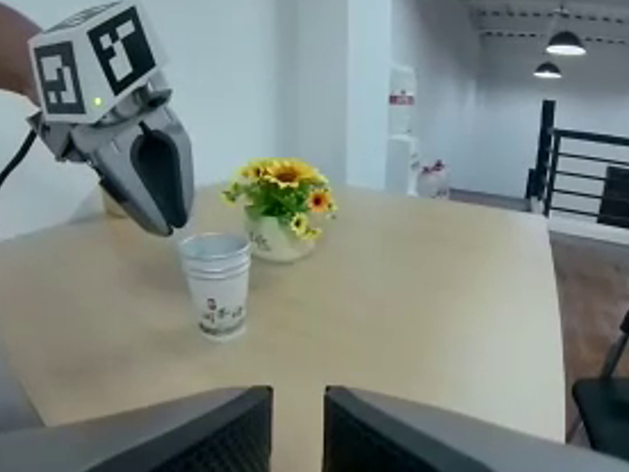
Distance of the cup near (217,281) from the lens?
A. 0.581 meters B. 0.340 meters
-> B
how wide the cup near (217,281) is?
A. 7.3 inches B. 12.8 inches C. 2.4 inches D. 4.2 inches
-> C
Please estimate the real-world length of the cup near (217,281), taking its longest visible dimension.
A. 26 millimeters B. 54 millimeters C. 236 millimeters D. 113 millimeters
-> D
